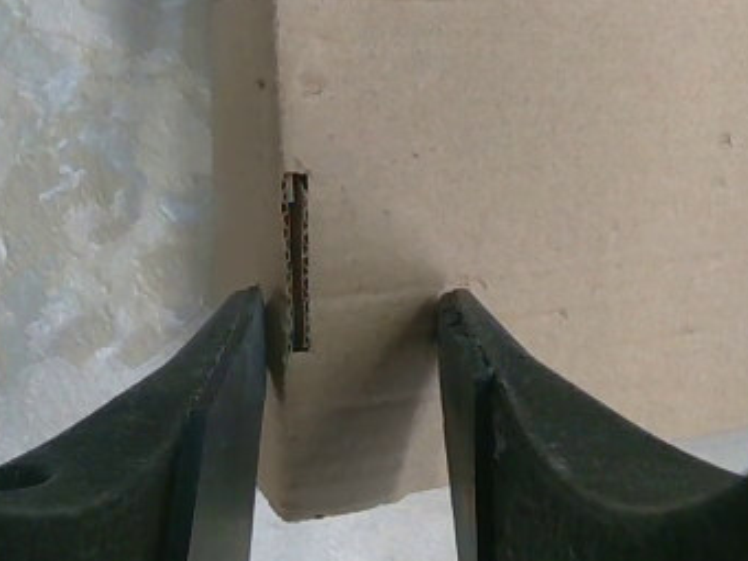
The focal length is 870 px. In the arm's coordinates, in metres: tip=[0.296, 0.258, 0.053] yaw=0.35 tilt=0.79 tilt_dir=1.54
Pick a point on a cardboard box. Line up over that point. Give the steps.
Cardboard box: pixel (729, 201)
Going straight down, the gripper lands at: (349, 310)
Offset right in the image: about 0.079 m
Offset up in the image: about 0.015 m
Image right, in the arm's axes = (cos(yaw), sin(yaw)) = (cos(0.35), sin(0.35)) = (0.939, 0.343)
Image up, in the arm's axes = (-sin(yaw), cos(yaw)) = (-0.343, 0.939)
Move = offset right * image right + offset up * image up = 0.079 * (0.939, 0.343) + 0.015 * (-0.343, 0.939) = (0.069, 0.041) m
Target = tip + move = (0.296, 0.258) + (0.069, 0.041) = (0.365, 0.299) m
Distance to move = sqrt(0.069^2 + 0.041^2) = 0.080 m
Lined up already (within 0.02 m)? 0.080 >= 0.02, so no
